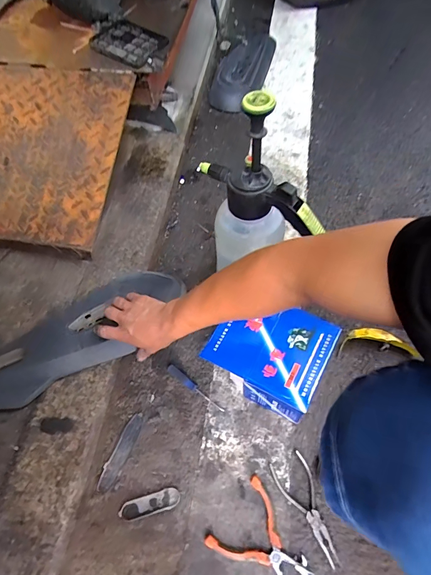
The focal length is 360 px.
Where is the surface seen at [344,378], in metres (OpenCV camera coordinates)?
(0.231, 0.163, 0.636)

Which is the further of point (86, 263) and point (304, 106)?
point (304, 106)

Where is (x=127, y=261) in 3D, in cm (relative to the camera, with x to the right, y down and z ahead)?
(-18.0, -5.3, 72.8)

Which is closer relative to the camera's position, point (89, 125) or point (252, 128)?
point (252, 128)

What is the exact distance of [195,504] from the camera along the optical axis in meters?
0.559

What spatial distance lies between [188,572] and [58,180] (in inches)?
29.16

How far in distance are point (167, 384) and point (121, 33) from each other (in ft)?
2.688

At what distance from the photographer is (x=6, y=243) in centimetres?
73.6

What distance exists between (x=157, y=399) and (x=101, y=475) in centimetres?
14.7

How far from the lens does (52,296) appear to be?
69.6cm

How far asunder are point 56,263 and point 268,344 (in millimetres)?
461

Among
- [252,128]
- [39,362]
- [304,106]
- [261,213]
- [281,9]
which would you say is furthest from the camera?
[281,9]

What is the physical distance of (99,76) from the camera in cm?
79.6

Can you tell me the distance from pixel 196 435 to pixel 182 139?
0.699 meters

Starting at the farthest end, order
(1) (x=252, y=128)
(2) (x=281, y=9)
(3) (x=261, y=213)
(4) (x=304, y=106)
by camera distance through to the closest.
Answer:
(2) (x=281, y=9) → (4) (x=304, y=106) → (3) (x=261, y=213) → (1) (x=252, y=128)

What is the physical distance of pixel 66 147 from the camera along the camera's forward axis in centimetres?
77.3

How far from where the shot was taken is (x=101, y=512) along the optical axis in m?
0.558

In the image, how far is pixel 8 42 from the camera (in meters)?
0.868

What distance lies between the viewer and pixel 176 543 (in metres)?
0.535

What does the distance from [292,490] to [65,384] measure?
0.411m

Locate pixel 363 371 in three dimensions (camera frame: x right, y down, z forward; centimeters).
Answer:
(26.8, 15.2, 64.6)

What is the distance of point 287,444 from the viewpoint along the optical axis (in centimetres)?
59.2

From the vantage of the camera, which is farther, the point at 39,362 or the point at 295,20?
the point at 295,20
